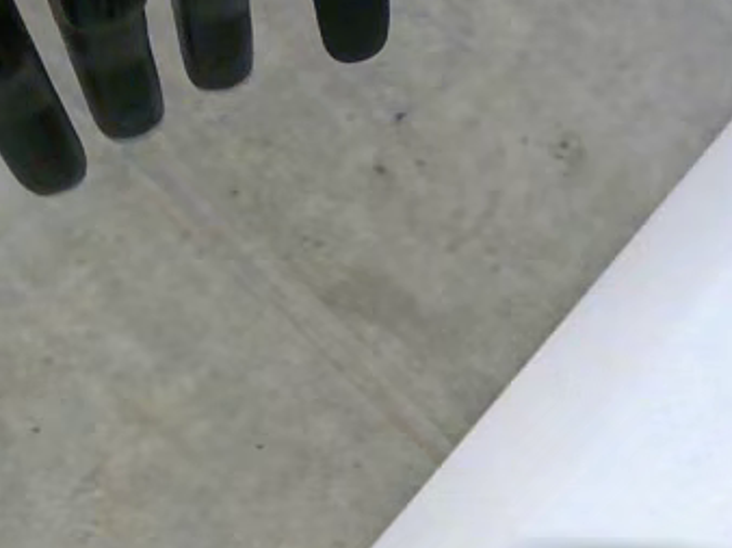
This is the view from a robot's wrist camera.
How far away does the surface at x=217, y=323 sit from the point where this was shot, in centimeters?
49.2

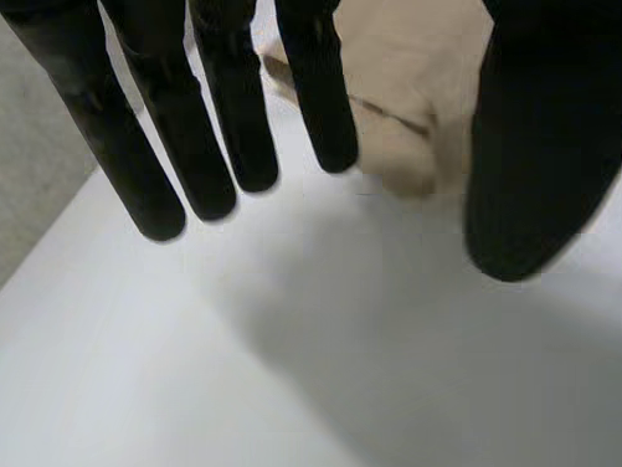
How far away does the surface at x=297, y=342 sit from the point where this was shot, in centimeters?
17.8

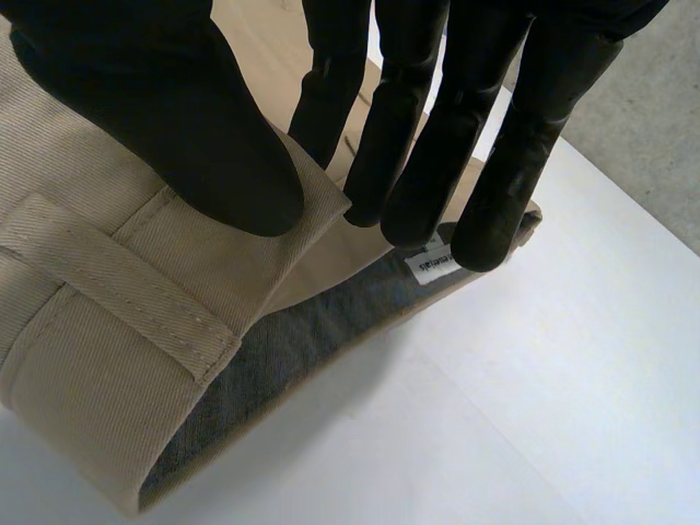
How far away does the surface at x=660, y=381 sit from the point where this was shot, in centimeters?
30.0

